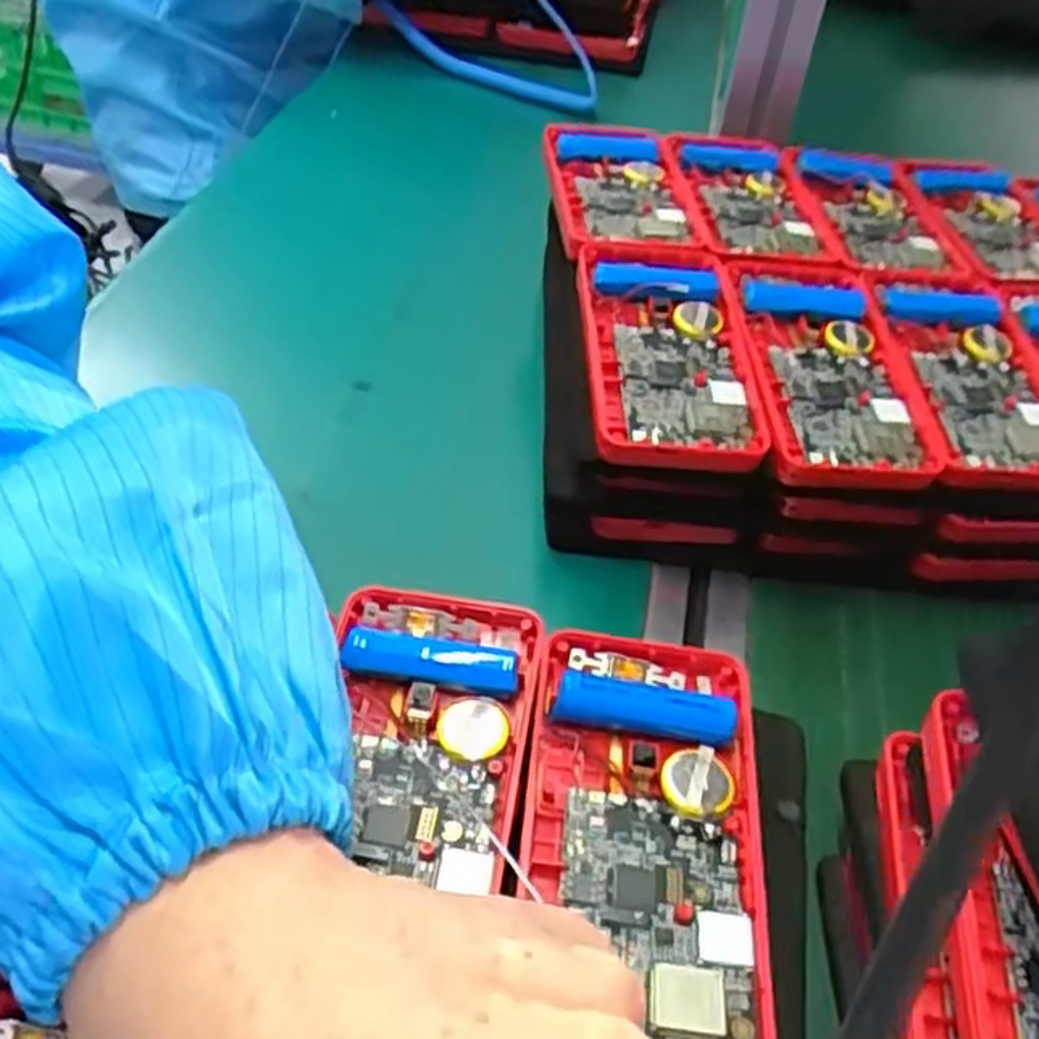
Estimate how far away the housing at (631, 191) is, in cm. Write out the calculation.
Edge pixels: (545, 129), (697, 253)
Physical span ≈ 9.1 cm
Span in pixels = √((697 - 545)² + (253 - 129)²) = 196 px
Focal length ≈ 960 px
Depth = focal length · physical span / span in pixels = 960 · 9.1 / 196 = 44.6 cm
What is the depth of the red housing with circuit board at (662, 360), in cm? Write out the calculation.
Edge pixels: (673, 260), (673, 470)
Physical span ≈ 8.2 cm
Span in pixels = 470 - 260 = 210 px
Depth = focal length · physical span / span in pixels = 960 · 8.2 / 210 = 37.5 cm
